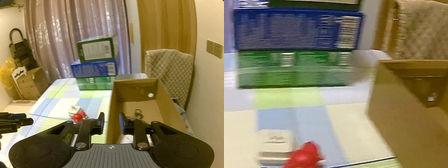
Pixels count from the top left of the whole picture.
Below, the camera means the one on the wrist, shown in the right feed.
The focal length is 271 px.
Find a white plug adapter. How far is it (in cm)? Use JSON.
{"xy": [274, 149], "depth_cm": 42.3}
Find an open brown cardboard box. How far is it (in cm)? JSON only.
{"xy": [424, 128], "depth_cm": 38.1}
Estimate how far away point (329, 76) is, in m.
0.632
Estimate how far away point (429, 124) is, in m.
0.367
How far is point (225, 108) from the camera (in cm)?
53.8
